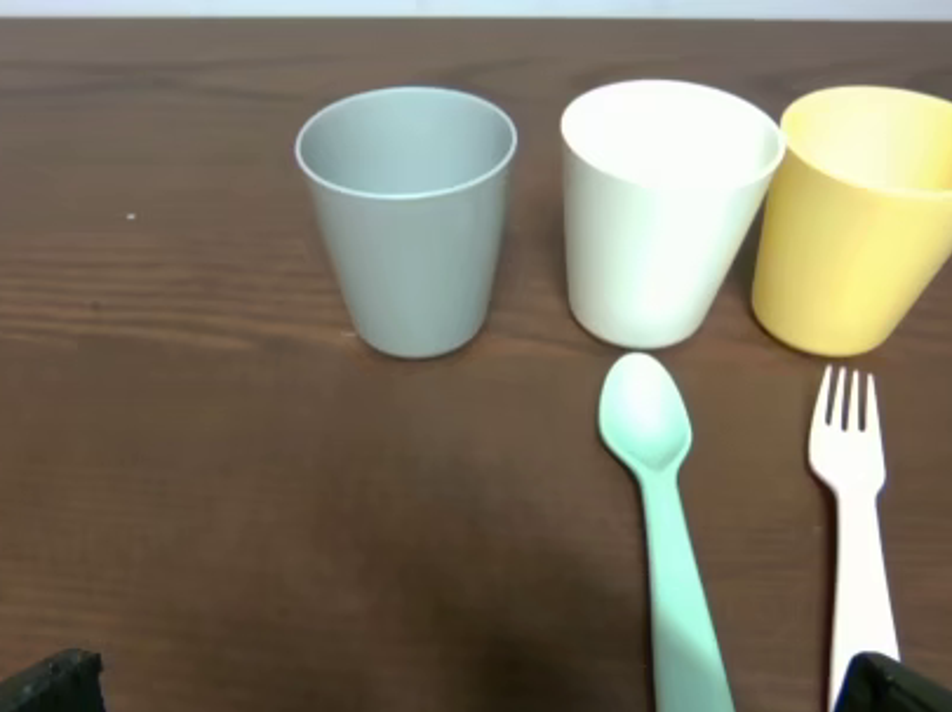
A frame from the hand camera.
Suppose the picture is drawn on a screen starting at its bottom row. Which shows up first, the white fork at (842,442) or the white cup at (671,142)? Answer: the white fork
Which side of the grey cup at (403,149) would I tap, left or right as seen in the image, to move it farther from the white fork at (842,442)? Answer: right
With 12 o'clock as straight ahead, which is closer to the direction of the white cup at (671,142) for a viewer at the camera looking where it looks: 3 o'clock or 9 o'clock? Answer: 3 o'clock
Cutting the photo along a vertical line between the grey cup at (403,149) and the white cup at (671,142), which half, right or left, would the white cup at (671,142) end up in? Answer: right
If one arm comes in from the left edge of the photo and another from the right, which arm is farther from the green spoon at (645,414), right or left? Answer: left
